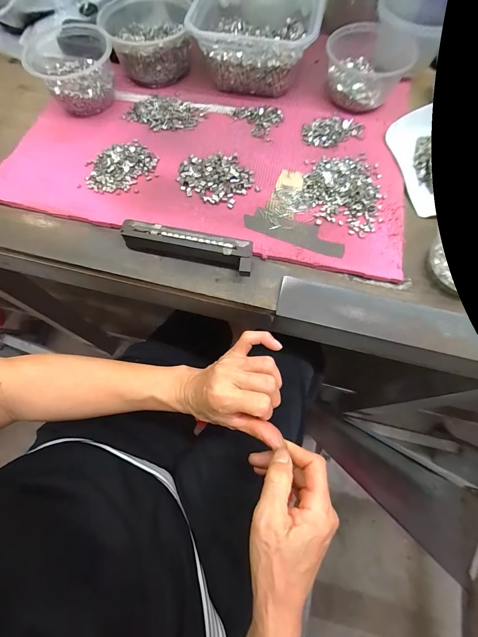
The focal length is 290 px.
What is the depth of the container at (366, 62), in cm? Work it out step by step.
Edge pixels: (326, 53), (418, 53)
Physical size ≈ 13.1 cm
Apparent size = 418 − 326 = 92 px
Distance = focal length × physical size ÷ apparent size = 290 × 13.1 ÷ 92 = 41.3 cm
